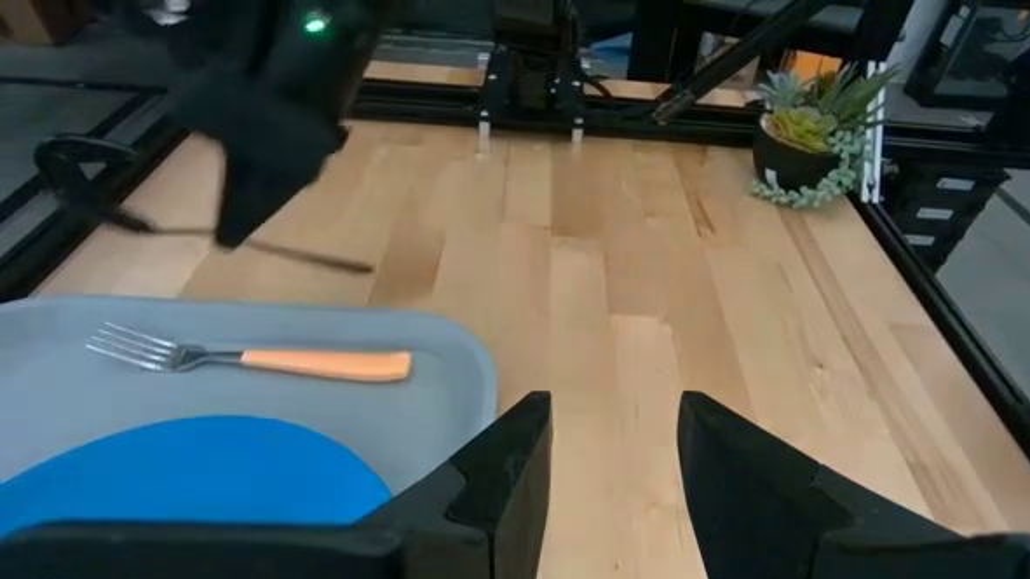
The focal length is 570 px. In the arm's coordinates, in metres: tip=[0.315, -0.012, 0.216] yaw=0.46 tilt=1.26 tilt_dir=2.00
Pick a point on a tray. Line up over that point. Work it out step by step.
Tray: pixel (75, 395)
Spot straight below the gripper: below the picture
Gap right in the picture ≈ -0.302 m
Gap up in the picture ≈ 0.174 m
Picture right, in the arm's axes = (cos(yaw), sin(yaw)) = (cos(0.46), sin(0.46)) = (0.896, 0.444)
Picture up, in the arm's axes = (-sin(yaw), cos(yaw)) = (-0.444, 0.896)
Move = gap right * picture right + gap up * picture up = -0.302 * (0.896, 0.444) + 0.174 * (-0.444, 0.896) = (-0.348, 0.022) m
New position = tip + move = (0.315, -0.012) + (-0.348, 0.022) = (-0.033, 0.010) m
Distance to move = sqrt((-0.348)^2 + 0.022^2) = 0.349 m
Lined up already (within 0.02 m)? 0.349 >= 0.02, so no
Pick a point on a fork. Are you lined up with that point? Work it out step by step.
Fork: pixel (149, 351)
Spot straight below the gripper: below the picture
Gap right in the picture ≈ -0.278 m
Gap up in the picture ≈ 0.215 m
Picture right, in the arm's axes = (cos(yaw), sin(yaw)) = (cos(0.46), sin(0.46)) = (0.896, 0.444)
Picture up, in the arm's axes = (-sin(yaw), cos(yaw)) = (-0.444, 0.896)
Move = gap right * picture right + gap up * picture up = -0.278 * (0.896, 0.444) + 0.215 * (-0.444, 0.896) = (-0.345, 0.069) m
New position = tip + move = (0.315, -0.012) + (-0.345, 0.069) = (-0.030, 0.057) m
Distance to move = sqrt((-0.345)^2 + 0.069^2) = 0.352 m
Lined up (within 0.02 m)? 0.352 >= 0.02, so no
